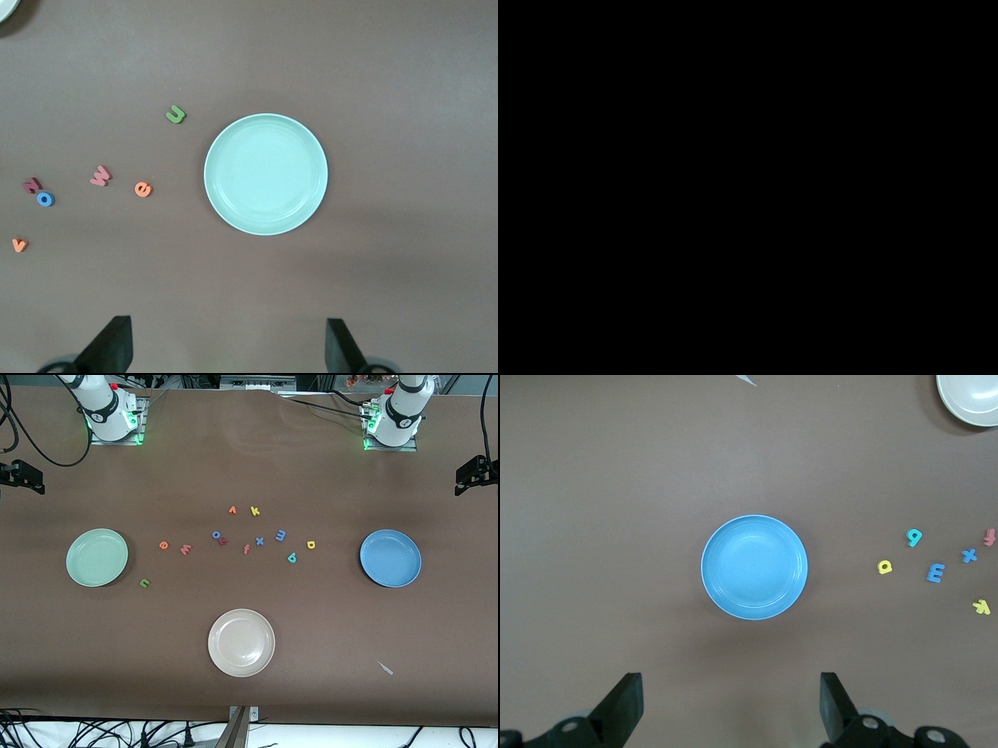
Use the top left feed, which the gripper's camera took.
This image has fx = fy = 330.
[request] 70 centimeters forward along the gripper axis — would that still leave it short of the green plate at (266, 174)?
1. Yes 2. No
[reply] 2
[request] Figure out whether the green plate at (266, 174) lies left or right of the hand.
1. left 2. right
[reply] 2
